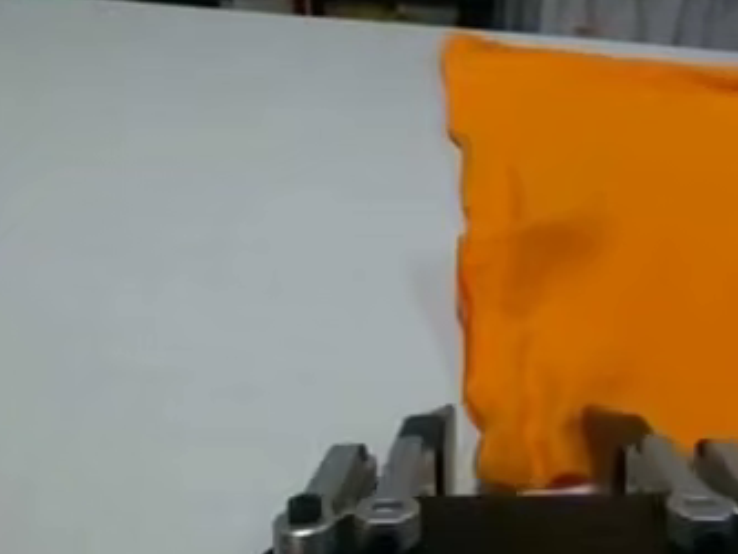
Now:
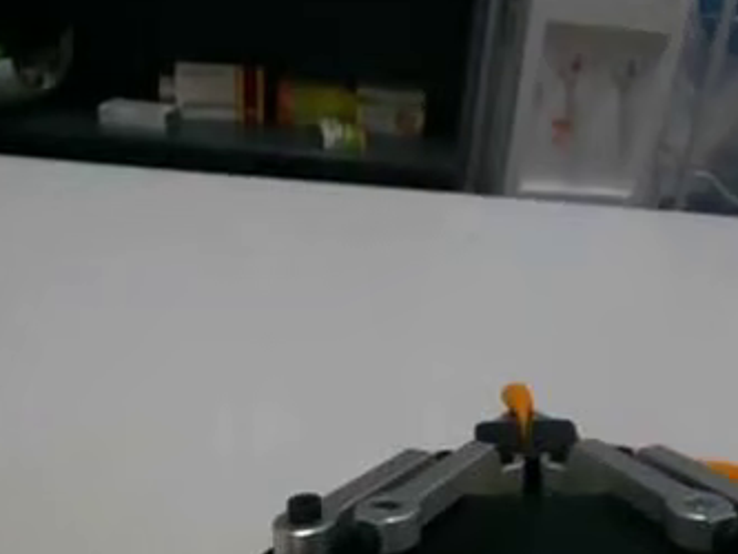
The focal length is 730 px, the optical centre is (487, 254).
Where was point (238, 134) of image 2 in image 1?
hidden
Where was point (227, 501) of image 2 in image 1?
[343, 148]
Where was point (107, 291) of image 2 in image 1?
[245, 67]
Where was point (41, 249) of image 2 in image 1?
[194, 48]
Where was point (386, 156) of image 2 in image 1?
hidden
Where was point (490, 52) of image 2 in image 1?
out of view
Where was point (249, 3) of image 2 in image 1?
out of view
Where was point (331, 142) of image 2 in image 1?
hidden
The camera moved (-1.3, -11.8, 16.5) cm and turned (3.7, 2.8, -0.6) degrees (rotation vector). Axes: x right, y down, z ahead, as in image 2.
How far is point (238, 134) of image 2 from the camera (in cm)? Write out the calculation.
In image 1: hidden, so can't triangulate
Depth by eye ~ 149.2 cm
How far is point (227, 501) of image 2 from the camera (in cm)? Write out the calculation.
In image 1: (343, 148)
Lens distortion: small
Corrected for the turn = (343, 148) rotated by (-3.7, -2.8, 0.6) degrees = (308, 193)
Shift in y = 193 - 501 = -308 px
Pixels from centre = 193 - 254 = -61 px
Depth = (focal length * move down - pixels from centre * move ahead) / shift = (730 * (-11.8) - (-61) * 16.5) / (-308) = (-8614 - (-1006.5)) / (-308) = -7607.5 / (-308) = 24.7 cm
